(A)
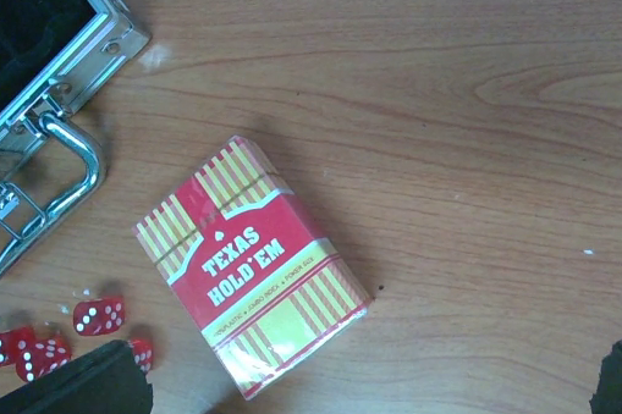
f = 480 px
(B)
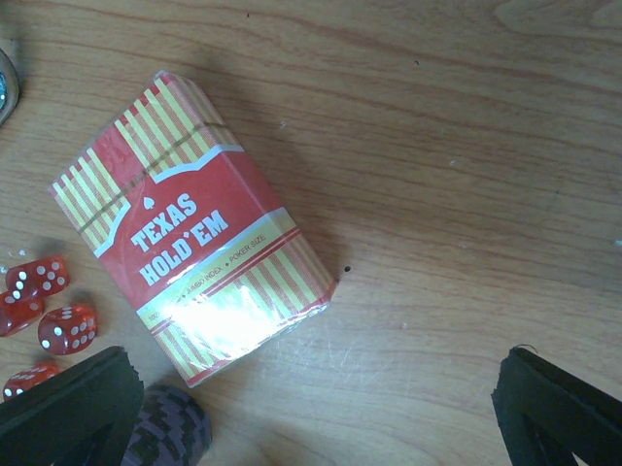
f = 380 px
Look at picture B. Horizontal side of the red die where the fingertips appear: right
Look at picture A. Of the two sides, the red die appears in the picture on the left.
